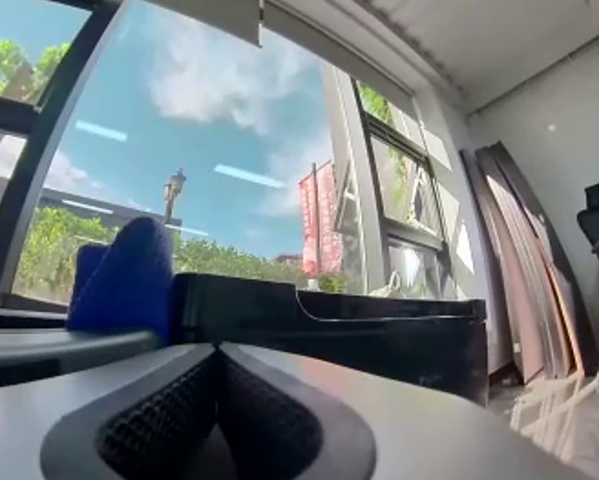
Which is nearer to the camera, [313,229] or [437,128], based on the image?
[313,229]

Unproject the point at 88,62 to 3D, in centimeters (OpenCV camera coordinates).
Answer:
(-80.7, -71.8, 74.9)

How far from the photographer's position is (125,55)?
904mm

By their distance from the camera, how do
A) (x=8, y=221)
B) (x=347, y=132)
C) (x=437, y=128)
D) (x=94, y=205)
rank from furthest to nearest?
(x=437, y=128), (x=347, y=132), (x=94, y=205), (x=8, y=221)

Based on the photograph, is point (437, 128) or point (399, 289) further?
point (437, 128)

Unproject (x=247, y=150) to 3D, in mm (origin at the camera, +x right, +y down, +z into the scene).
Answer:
(-240, -434, 1281)

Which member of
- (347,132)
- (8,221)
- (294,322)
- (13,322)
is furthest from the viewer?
(347,132)

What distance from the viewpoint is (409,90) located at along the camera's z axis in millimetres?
2589

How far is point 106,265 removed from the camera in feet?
0.321

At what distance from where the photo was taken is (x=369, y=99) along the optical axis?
7.122 ft

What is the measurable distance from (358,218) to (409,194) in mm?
858

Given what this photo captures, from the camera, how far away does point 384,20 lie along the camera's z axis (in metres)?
2.059

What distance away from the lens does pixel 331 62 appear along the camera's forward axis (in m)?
1.810

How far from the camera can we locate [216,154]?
1155mm

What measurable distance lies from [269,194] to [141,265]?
49.16 inches

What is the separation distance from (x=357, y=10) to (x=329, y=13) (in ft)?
0.858

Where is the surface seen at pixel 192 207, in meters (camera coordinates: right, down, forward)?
(-0.423, -0.129, 1.042)

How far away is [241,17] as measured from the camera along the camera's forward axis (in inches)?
52.70

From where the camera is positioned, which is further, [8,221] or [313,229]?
[313,229]

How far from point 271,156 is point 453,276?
1710 millimetres

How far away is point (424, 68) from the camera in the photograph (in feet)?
8.091

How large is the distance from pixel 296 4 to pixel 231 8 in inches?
25.46

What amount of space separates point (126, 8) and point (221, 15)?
54.4cm
